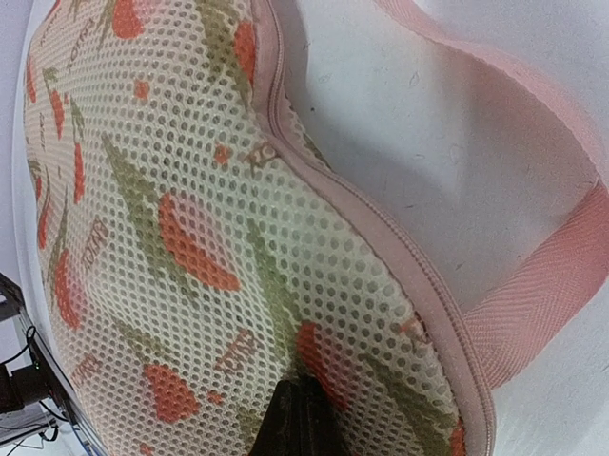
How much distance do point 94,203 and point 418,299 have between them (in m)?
0.112

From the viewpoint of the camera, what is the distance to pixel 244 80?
0.261ft

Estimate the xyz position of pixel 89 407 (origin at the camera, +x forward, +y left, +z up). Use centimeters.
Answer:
(10.1, 8.5, -7.3)

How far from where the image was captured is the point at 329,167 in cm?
9.9

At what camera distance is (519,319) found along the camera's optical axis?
73 mm

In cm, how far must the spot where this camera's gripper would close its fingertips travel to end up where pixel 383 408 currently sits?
3.4

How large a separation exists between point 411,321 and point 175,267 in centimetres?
6.8

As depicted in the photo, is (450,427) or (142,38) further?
(142,38)

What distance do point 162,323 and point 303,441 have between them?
0.060 metres

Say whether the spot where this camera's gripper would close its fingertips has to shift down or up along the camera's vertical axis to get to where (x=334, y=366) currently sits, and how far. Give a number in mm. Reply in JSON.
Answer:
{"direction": "up", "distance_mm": 18}

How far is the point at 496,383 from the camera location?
0.252 feet

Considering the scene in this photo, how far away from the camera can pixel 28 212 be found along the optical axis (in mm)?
361

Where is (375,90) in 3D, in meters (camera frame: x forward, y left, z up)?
(0.089, -0.023, 0.041)

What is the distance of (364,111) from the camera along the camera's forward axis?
92 millimetres

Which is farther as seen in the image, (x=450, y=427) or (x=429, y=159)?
(x=429, y=159)

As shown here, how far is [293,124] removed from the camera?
0.308ft

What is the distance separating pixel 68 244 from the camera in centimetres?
11.7

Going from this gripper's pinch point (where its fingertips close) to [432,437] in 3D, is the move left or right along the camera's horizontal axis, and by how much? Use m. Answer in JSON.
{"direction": "right", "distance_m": 0.032}

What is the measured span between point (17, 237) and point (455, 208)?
0.671 metres

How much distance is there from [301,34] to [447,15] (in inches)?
1.96

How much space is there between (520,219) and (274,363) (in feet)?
0.252

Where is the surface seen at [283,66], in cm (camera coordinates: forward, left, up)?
(10.4, 0.5, 5.7)

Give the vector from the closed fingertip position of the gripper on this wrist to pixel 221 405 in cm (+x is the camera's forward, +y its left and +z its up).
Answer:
(0.2, 2.6, -0.8)

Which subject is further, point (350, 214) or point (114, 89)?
point (114, 89)

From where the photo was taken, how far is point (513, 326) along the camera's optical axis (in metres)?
0.073
